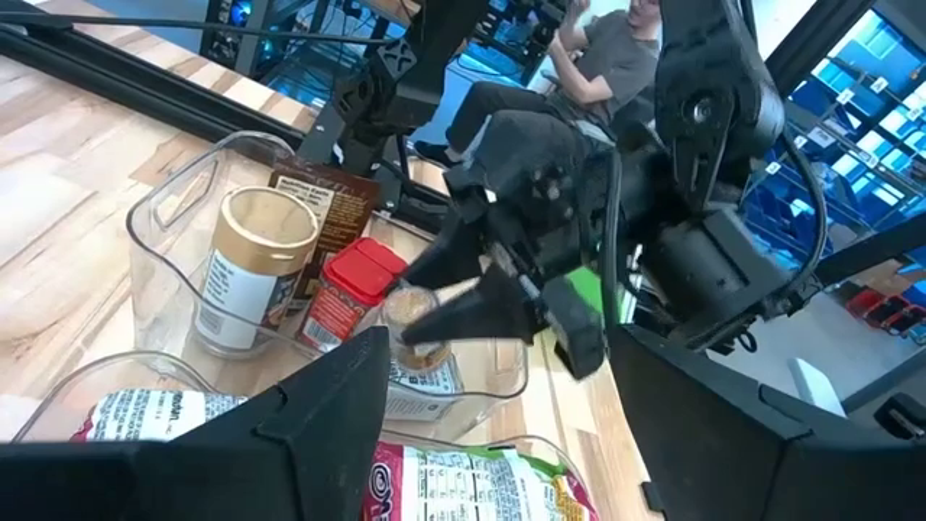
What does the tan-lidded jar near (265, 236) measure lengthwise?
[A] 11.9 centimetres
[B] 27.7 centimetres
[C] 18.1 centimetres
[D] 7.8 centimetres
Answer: [A]
